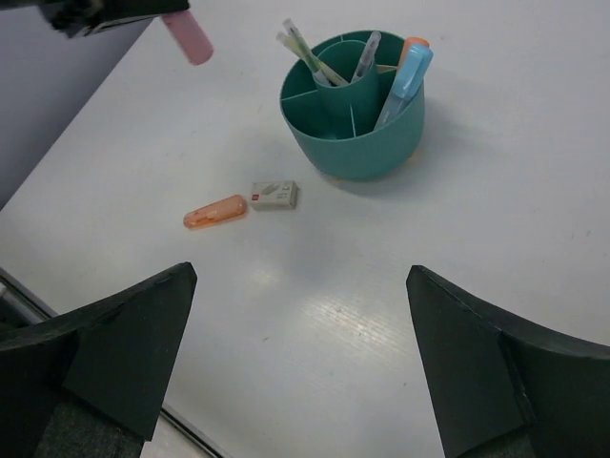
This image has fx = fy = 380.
Q1. Does the hand's line of travel pass the orange cap at (414,40) at a distance of 4.9 centimetres or less? (yes/no)
A1. no

Q2. How far am I from the organizer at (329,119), measured at the fingertips? A rough figure will do. Write numbers in words.
A2. twenty-nine centimetres

Q3. In which direction and by how much should the end effector translate sideways to align with the white eraser at (272,195)? A rough figure will do. Write numbers in words.
A3. four centimetres left

